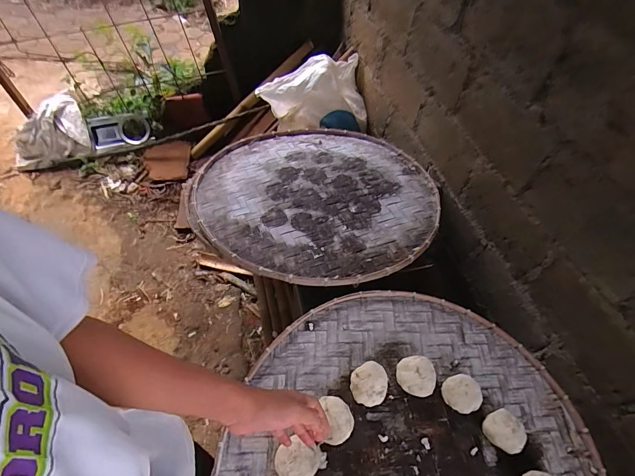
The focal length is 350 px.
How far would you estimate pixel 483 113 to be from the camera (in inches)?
35.29

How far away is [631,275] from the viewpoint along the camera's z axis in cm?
64.3

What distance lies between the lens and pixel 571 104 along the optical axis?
671 millimetres

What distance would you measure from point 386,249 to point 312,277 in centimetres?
21.9

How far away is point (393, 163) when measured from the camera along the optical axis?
3.733 ft

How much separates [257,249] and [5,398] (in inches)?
26.23

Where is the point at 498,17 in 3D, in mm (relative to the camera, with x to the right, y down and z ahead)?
(409, -498, 780)

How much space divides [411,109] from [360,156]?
10.53 inches

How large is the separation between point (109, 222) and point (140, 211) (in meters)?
0.146

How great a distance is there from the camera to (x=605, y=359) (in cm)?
73.5

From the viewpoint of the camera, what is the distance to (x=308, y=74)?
1295 mm

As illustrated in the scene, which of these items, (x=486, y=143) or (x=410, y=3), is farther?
(x=410, y=3)

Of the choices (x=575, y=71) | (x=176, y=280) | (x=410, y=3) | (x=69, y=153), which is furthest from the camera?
(x=69, y=153)

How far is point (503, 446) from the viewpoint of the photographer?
0.639 m

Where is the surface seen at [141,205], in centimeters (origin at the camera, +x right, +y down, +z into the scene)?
(-84.1, -15.4, 165.4)

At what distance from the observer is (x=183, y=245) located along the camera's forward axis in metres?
1.582

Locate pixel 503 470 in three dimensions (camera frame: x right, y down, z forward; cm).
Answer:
(34.8, 43.4, 64.5)

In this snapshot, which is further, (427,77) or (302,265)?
(427,77)

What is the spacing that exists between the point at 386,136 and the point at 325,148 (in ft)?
1.172

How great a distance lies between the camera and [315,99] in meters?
1.339

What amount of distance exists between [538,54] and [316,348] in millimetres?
770

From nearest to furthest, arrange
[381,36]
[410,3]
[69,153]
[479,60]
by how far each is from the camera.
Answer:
[479,60] < [410,3] < [381,36] < [69,153]

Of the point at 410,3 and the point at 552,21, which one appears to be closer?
the point at 552,21
